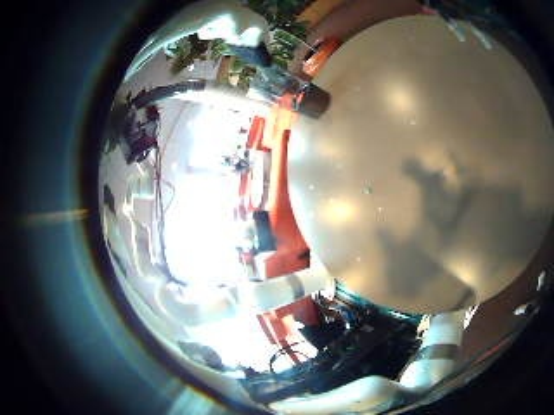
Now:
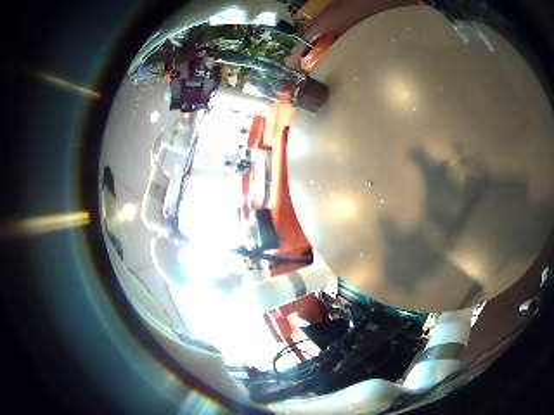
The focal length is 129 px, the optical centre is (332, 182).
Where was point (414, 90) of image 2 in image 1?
[414, 99]
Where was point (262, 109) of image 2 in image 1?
[262, 111]
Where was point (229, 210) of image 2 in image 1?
[225, 210]
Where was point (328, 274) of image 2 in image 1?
[326, 277]
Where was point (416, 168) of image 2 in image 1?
[413, 177]
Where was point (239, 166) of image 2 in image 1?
[237, 166]
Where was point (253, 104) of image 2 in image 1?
[253, 106]
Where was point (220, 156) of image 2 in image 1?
[218, 155]
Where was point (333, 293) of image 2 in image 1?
[330, 295]
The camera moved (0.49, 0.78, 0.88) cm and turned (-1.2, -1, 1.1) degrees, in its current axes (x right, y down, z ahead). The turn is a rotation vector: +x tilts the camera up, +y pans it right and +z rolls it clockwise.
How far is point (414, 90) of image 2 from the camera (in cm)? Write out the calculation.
In image 1: (414, 99)
Lens distortion: too large to triangulate
Depth by eye ≈ 18.9 cm
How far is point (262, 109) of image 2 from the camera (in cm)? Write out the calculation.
In image 1: (262, 111)
Lens distortion: too large to triangulate
Depth by eye ≈ 237.4 cm
